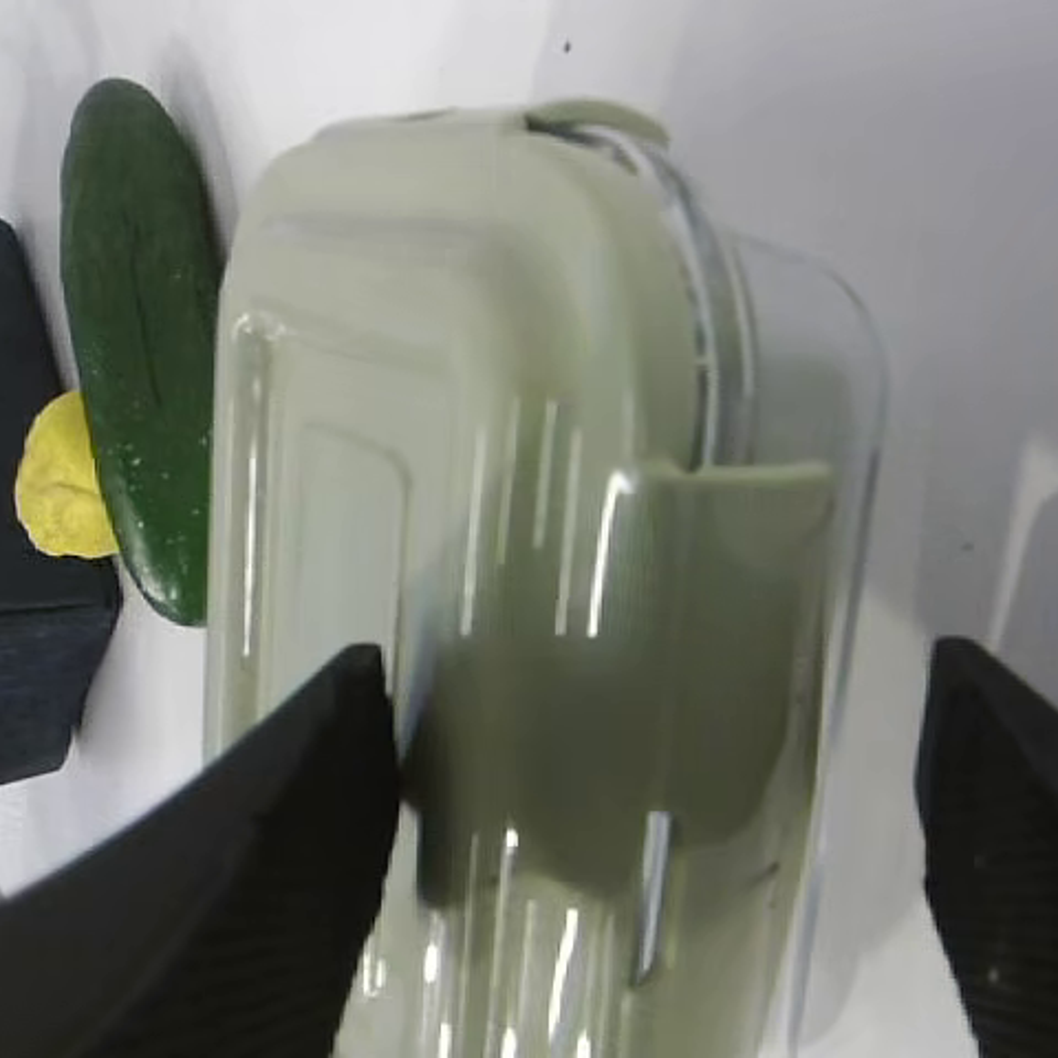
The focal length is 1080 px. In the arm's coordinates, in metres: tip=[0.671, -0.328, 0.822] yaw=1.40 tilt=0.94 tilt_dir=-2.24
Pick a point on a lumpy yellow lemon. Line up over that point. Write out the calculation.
Lumpy yellow lemon: pixel (62, 508)
Going straight down, the gripper lands at: (651, 715)
Gap right in the picture ≈ -0.277 m
Gap up in the picture ≈ 0.014 m
Picture right, in the arm's axes = (cos(yaw), sin(yaw)) = (cos(1.40), sin(1.40)) = (0.170, 0.985)
Picture up, in the arm's axes = (-sin(yaw), cos(yaw)) = (-0.985, 0.170)
Move = gap right × picture right + gap up × picture up = -0.277 × (0.170, 0.985) + 0.014 × (-0.985, 0.170) = (-0.061, -0.270) m
Target = tip + move = (0.671, -0.328) + (-0.061, -0.270) = (0.610, -0.598) m
Length of the move = √((-0.061)² + (-0.270)²) = 0.277 m
Already lined up (within 0.02 m)? 0.277 ≥ 0.02, so no
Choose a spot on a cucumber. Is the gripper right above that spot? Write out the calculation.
Cucumber: pixel (139, 254)
Going straight down, the gripper lands at: (651, 715)
Gap right in the picture ≈ -0.229 m
Gap up in the picture ≈ 0.085 m
Picture right, in the arm's axes = (cos(yaw), sin(yaw)) = (cos(1.40), sin(1.40)) = (0.170, 0.985)
Picture up, in the arm's axes = (-sin(yaw), cos(yaw)) = (-0.985, 0.170)
Move = gap right × picture right + gap up × picture up = -0.229 × (0.170, 0.985) + 0.085 × (-0.985, 0.170) = (-0.123, -0.211) m
Target = tip + move = (0.671, -0.328) + (-0.123, -0.211) = (0.548, -0.539) m
Length of the move = √((-0.123)² + (-0.211)²) = 0.244 m
Lined up (within 0.02 m)? 0.244 ≥ 0.02, so no
